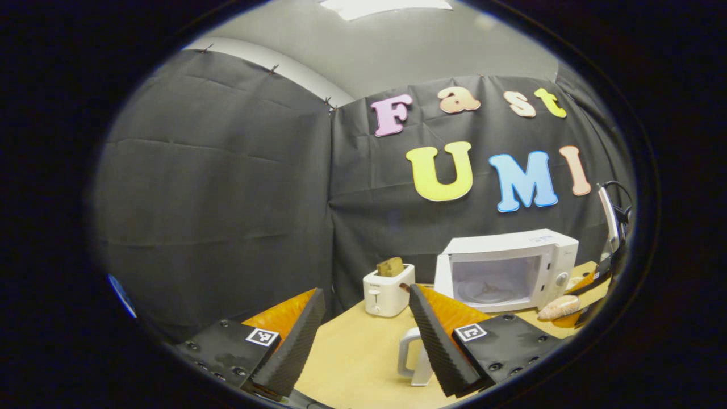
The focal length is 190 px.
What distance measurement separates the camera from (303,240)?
0.892 metres

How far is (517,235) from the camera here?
0.492 m

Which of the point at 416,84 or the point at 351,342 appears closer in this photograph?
the point at 351,342

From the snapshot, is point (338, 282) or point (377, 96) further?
point (377, 96)

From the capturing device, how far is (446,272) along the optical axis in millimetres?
332

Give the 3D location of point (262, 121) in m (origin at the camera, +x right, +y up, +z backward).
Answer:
(-0.542, 0.529, -0.758)

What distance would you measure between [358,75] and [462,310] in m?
3.040

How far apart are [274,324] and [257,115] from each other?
1058 mm

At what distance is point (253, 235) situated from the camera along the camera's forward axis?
0.675 meters

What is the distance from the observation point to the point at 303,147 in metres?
0.986

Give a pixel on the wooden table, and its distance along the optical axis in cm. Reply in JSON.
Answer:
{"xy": [352, 341], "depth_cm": 40.3}

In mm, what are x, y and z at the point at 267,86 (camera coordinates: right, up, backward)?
(-602, 866, -768)

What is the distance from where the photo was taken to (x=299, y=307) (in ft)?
0.330

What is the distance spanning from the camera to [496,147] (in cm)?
70.9

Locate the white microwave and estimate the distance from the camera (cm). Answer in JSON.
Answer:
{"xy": [511, 267], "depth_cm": 42.2}

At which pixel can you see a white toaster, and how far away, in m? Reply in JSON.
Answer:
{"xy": [389, 291], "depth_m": 0.531}

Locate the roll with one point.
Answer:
(559, 307)

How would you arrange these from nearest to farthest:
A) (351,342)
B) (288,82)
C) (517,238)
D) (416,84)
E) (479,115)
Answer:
1. (351,342)
2. (517,238)
3. (479,115)
4. (288,82)
5. (416,84)

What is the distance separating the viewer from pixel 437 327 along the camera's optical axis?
73 millimetres

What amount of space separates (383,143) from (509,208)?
83.4 centimetres

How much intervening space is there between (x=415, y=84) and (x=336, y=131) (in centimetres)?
76.1

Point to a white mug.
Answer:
[412,357]
